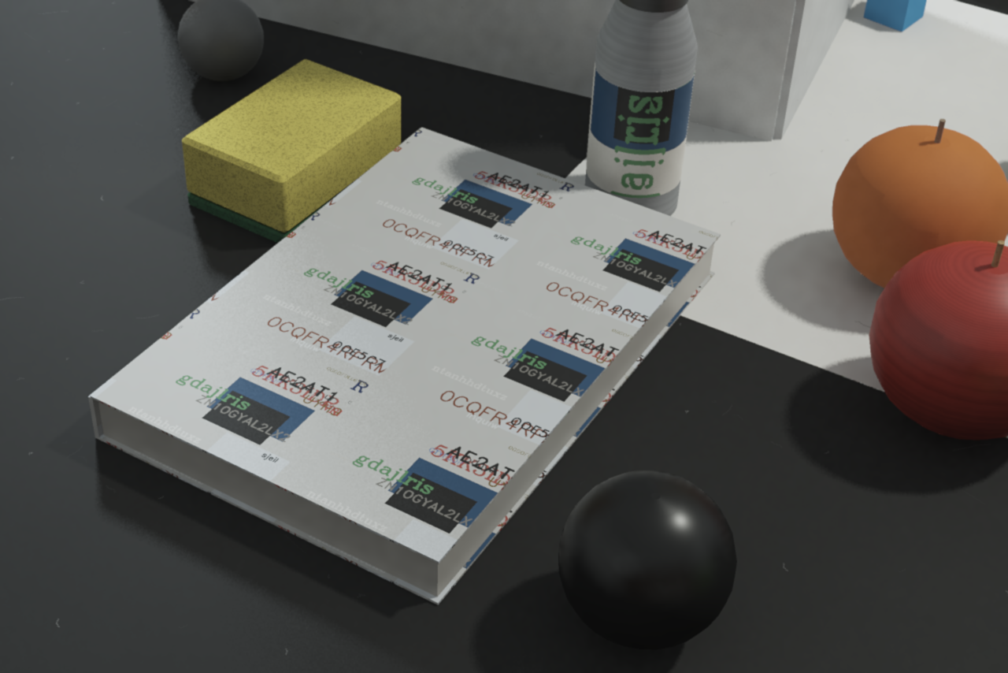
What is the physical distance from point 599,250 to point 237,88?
0.752ft

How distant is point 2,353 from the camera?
619mm

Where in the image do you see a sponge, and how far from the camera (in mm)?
(290,148), 676 mm

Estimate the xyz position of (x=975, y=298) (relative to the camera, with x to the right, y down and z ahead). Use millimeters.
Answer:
(166, -13, 561)

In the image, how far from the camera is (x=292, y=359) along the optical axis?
0.590 metres

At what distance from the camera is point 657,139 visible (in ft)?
2.210

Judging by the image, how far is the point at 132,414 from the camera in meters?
0.564

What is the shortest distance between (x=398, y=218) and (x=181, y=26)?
18.0 centimetres

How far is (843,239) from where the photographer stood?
65.4 cm

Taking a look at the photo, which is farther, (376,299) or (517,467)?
(376,299)

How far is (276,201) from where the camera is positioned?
2.186 feet

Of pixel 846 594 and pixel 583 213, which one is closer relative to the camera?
pixel 846 594

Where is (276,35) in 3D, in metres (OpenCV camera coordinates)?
(-0.117, -0.155, 0.822)

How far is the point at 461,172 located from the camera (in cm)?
69.1

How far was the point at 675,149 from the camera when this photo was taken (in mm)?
683

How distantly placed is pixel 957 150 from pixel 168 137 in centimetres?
35.4

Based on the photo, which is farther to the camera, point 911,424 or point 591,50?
point 591,50

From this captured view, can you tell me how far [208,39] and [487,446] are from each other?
298mm
